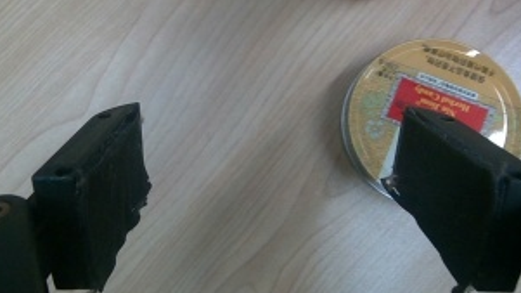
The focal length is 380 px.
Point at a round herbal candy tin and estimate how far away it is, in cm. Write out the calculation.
Location: (435, 75)
Edge pixels: (343, 135), (512, 83)
Size in pixels = sqrt((512 - 343)^2 + (135 - 83)^2) = 177 px
True size ≈ 7.1 cm
Depth = focal length * true size / size in pixels = 380 * 7.1 / 177 = 15.2 cm
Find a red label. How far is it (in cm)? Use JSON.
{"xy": [412, 96], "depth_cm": 15.5}
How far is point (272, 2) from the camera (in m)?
0.19
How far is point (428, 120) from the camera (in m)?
0.09
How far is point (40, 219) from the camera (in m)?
0.07
